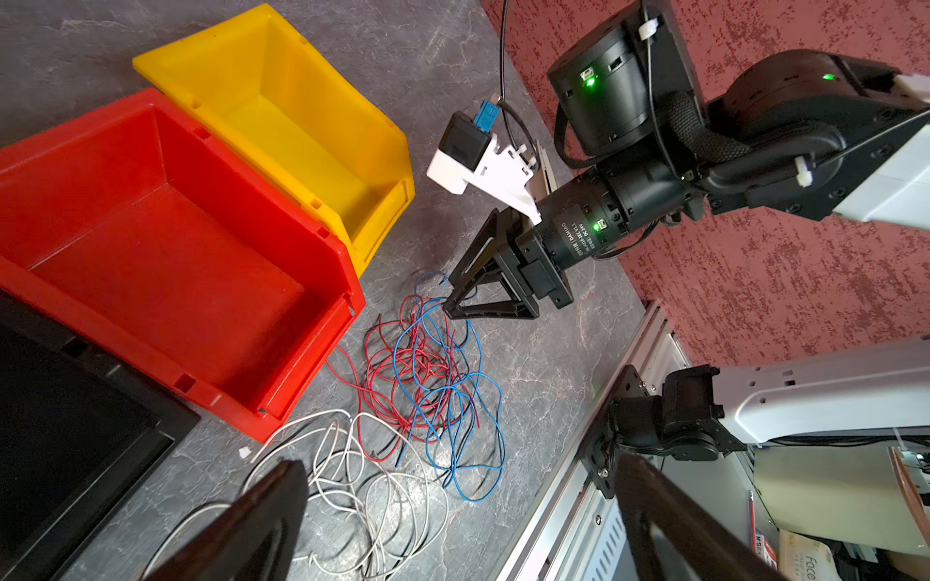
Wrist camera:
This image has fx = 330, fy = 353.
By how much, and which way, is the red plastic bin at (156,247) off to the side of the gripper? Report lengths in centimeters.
left by 21.8 centimeters
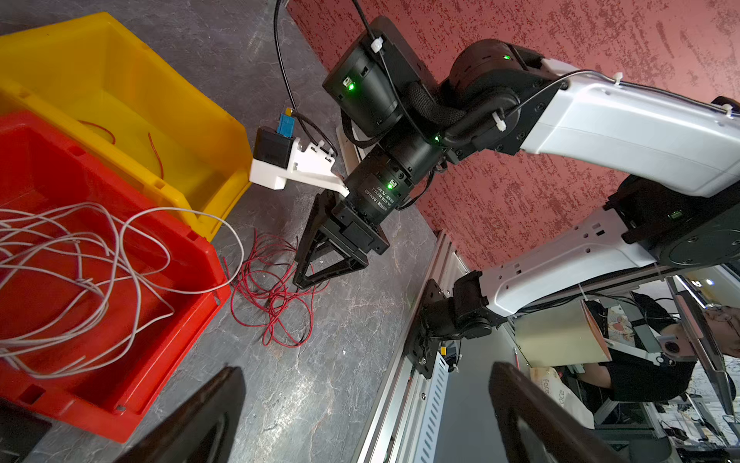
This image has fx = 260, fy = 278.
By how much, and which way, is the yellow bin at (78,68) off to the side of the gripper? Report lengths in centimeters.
left by 26.1 centimeters
